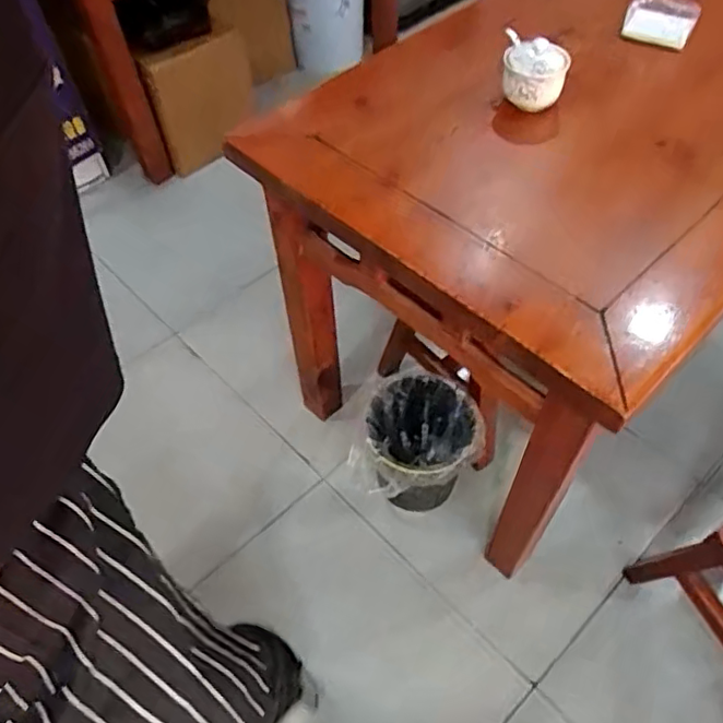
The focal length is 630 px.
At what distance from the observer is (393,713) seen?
1204 millimetres

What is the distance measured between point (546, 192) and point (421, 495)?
66.6 cm

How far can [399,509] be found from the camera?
1.348 metres

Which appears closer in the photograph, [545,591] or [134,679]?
[134,679]

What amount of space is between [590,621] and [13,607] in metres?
1.110

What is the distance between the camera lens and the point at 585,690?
3.866 feet

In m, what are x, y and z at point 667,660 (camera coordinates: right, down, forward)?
(0.594, 0.579, 1.204)

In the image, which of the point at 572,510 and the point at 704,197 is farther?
the point at 572,510

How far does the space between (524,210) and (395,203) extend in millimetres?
240

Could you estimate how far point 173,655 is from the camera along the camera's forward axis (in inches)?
22.19

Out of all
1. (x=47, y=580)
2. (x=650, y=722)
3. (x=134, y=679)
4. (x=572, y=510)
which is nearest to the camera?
(x=47, y=580)

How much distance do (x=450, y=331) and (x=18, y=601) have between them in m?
0.627

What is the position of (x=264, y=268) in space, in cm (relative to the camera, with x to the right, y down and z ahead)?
(-30.2, -29.1, 199.3)

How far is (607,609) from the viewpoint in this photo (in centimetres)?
125.4

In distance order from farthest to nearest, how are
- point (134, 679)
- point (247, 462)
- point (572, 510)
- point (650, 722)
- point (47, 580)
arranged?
point (247, 462) > point (572, 510) > point (650, 722) > point (134, 679) > point (47, 580)

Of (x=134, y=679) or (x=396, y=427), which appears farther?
(x=396, y=427)

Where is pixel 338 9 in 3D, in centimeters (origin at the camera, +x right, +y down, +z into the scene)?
(-8.6, -130.3, 238.1)

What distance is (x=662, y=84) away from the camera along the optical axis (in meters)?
1.134

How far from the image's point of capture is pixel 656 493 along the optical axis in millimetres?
1336

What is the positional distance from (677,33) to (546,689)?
1.194m

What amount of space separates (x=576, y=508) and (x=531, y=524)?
0.295 m

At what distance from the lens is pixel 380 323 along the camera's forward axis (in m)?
1.928

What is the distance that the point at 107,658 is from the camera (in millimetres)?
527
